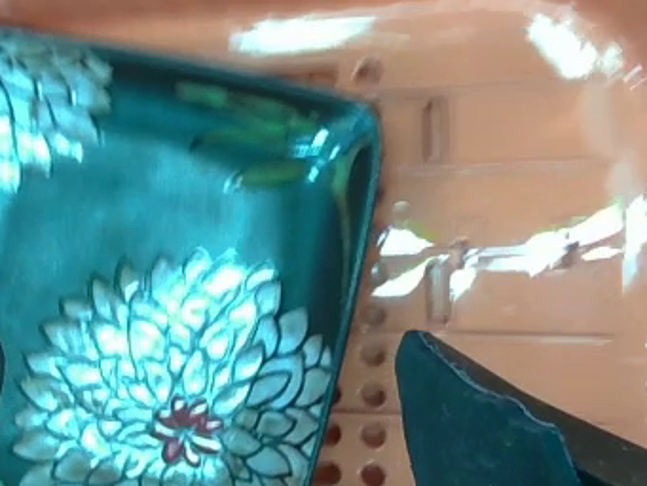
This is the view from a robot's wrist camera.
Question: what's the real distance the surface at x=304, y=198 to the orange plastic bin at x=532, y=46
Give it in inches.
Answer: 4.1 inches.

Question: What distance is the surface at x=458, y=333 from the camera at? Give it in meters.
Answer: 0.292 meters.

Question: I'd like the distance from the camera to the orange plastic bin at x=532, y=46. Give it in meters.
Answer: 0.294 meters.

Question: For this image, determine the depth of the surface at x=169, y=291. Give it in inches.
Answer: 11.5 inches.

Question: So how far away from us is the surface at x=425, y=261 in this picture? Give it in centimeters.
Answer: 29.4 centimeters.

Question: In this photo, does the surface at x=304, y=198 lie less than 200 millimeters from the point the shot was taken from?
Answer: No.

